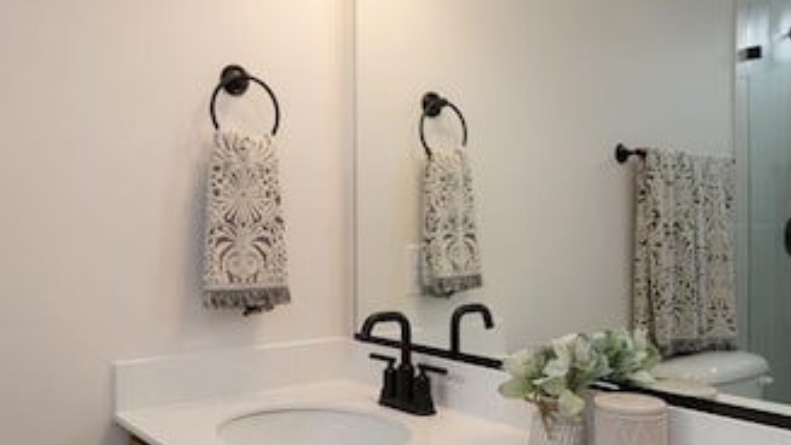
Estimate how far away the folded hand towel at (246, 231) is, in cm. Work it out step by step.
Edge pixels: (246, 134), (244, 311)
True size ≈ 36.7 cm
Apparent size = √((246 − 244)² + (311 − 134)²) = 177 px
Focal length ≈ 740 px
Distance from the camera = focal length × true size ÷ apparent size = 740 × 36.7 ÷ 177 = 153.4 cm
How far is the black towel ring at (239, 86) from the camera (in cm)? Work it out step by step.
Edge pixels: (208, 106), (281, 106)
True size ≈ 15.5 cm
Apparent size = 281 − 208 = 73 px
Distance from the camera = focal length × true size ÷ apparent size = 740 × 15.5 ÷ 73 = 157.1 cm
